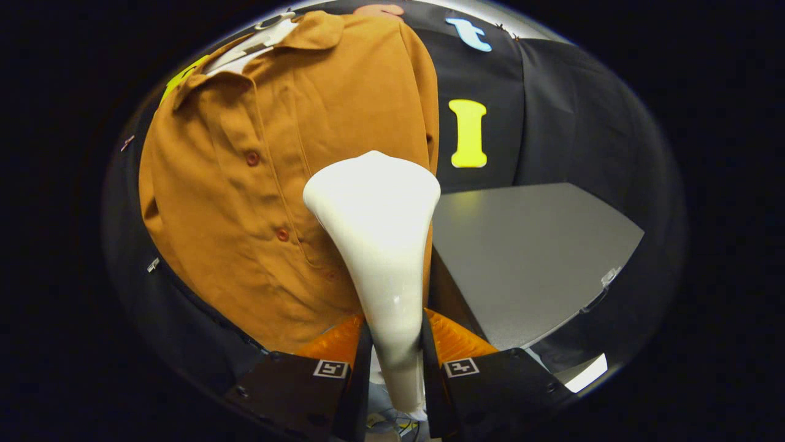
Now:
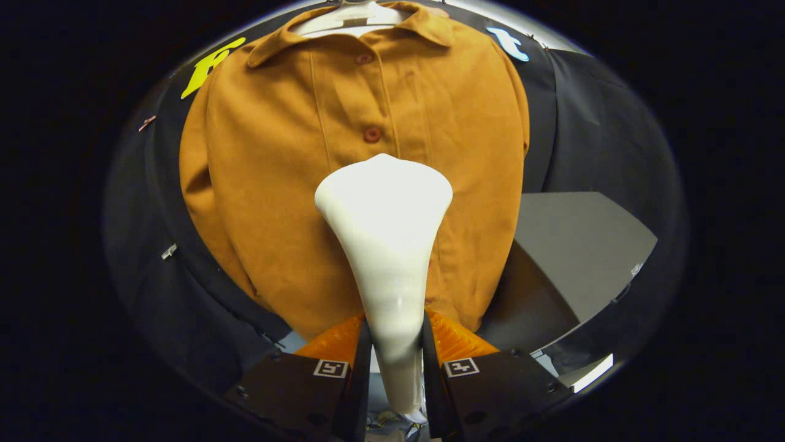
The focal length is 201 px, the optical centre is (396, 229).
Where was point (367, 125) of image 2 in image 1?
[246, 151]
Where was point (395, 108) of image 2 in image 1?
[269, 129]
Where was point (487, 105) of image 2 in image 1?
[372, 100]
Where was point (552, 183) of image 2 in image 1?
[522, 177]
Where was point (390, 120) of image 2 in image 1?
[263, 143]
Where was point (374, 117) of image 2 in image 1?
[251, 142]
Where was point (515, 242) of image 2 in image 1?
[435, 248]
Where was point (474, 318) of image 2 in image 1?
hidden
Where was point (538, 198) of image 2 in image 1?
[483, 195]
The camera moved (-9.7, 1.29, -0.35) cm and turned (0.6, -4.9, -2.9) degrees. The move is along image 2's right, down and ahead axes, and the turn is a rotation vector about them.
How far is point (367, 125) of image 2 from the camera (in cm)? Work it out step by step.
Same point in image 1: (246, 151)
Lens distortion: too large to triangulate
Depth ~ 15.0 cm
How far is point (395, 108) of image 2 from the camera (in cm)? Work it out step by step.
Same point in image 1: (269, 129)
Lens distortion: too large to triangulate
Depth ~ 14.6 cm
